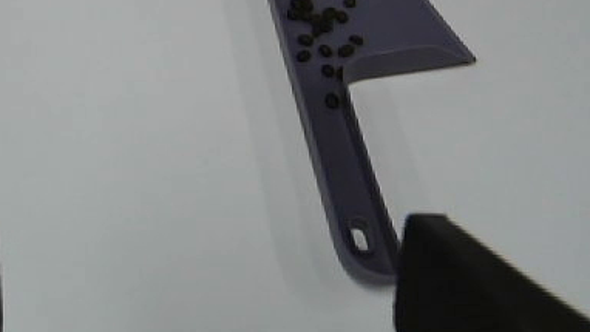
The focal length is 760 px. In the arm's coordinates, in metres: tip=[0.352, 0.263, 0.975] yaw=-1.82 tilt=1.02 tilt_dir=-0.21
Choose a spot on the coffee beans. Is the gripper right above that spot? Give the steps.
Coffee beans: pixel (318, 14)
Where the gripper would land: below the picture
Gap right in the picture: about 0.073 m
Gap up in the picture: about 0.296 m
Picture right, in the arm's axes = (cos(yaw), sin(yaw)) = (cos(-1.82), sin(-1.82)) = (-0.247, -0.969)
Picture up, in the arm's axes = (-sin(yaw), cos(yaw)) = (0.969, -0.247)
Move = gap right * picture right + gap up * picture up = 0.073 * (-0.247, -0.969) + 0.296 * (0.969, -0.247) = (0.269, -0.144) m
Target = tip + move = (0.352, 0.263) + (0.269, -0.144) = (0.621, 0.119) m
Length of the move = sqrt(0.269^2 + (-0.144)^2) = 0.305 m
Lined up (within 0.02 m)? 0.305 >= 0.02, so no
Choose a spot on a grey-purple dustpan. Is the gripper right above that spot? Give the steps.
Grey-purple dustpan: pixel (382, 14)
Where the gripper would land: below the picture
Gap right in the picture: about 0.115 m
Gap up in the picture: about 0.294 m
Picture right, in the arm's axes = (cos(yaw), sin(yaw)) = (cos(-1.82), sin(-1.82)) = (-0.247, -0.969)
Picture up, in the arm's axes = (-sin(yaw), cos(yaw)) = (0.969, -0.247)
Move = gap right * picture right + gap up * picture up = 0.115 * (-0.247, -0.969) + 0.294 * (0.969, -0.247) = (0.256, -0.184) m
Target = tip + move = (0.352, 0.263) + (0.256, -0.184) = (0.608, 0.079) m
Length of the move = sqrt(0.256^2 + (-0.184)^2) = 0.315 m
Lined up (within 0.02 m)? 0.315 >= 0.02, so no
